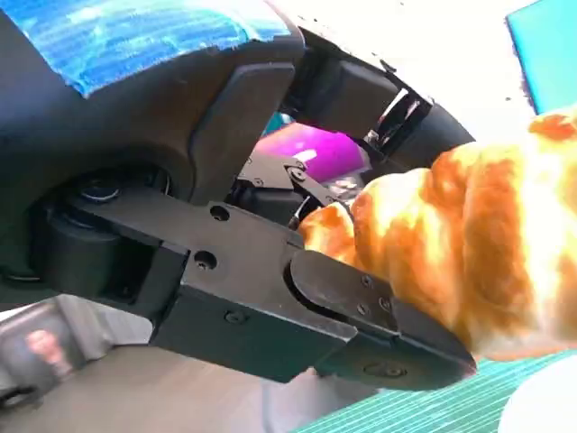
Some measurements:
Query: The spot at (480, 404) closer than the spot at (106, 320)?
Result: yes
Query: Please tell me the depth of the spot at (114, 318) as seen from the camera. Use centimetres.
Result: It's about 266.6 cm away.
Query: Please determine how far apart the spot at (114, 318) and the spot at (78, 401) are. Use centimetres.
Result: Best guess: 67.7 cm.
Query: From where the camera is, is the spot at (507, 400) the more distant one compared to the spot at (78, 401)?
Result: no
